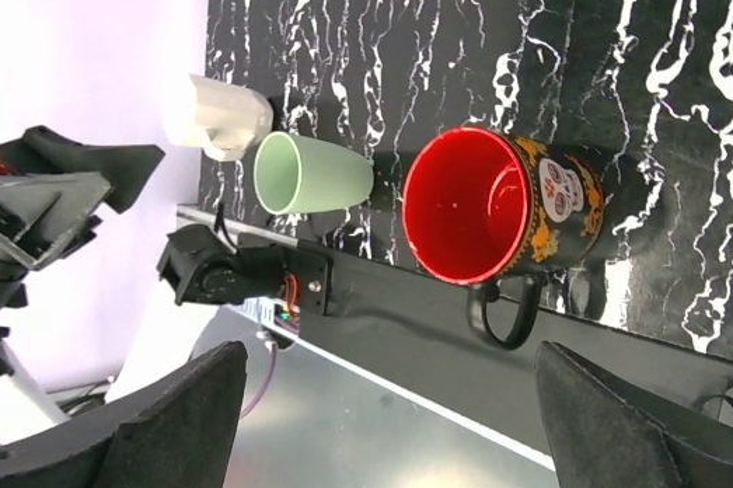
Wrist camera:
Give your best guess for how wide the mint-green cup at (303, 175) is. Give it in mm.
69 millimeters
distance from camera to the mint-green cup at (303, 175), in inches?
19.6 inches
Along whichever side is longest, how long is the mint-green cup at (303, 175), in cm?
11.9 centimeters
